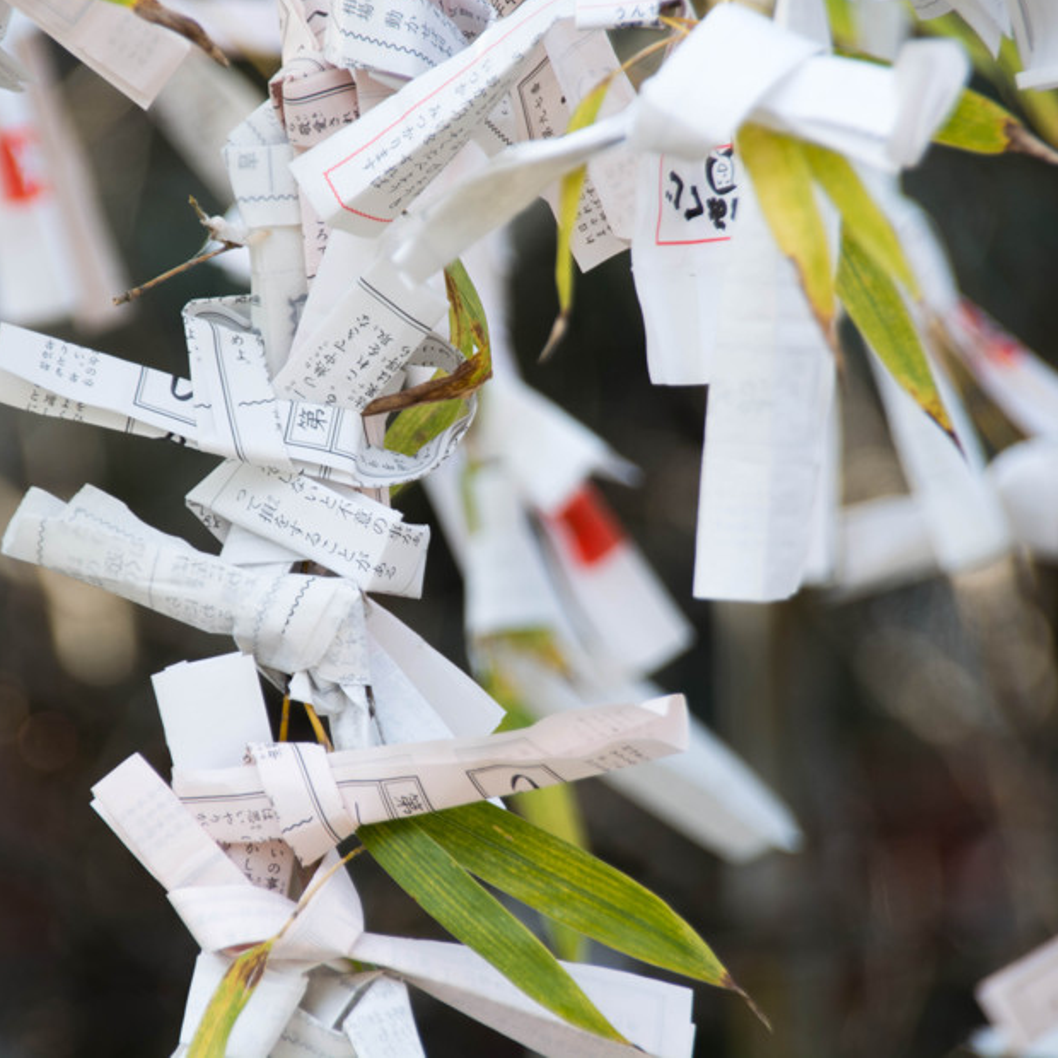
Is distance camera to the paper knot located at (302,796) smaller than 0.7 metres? Yes.
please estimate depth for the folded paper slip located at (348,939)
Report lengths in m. 0.411 metres.
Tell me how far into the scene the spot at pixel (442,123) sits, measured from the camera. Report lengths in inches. 15.4 inches.
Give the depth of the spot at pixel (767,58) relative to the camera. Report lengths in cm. 34.9 centimetres.
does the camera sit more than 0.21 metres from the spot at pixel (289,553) Yes.
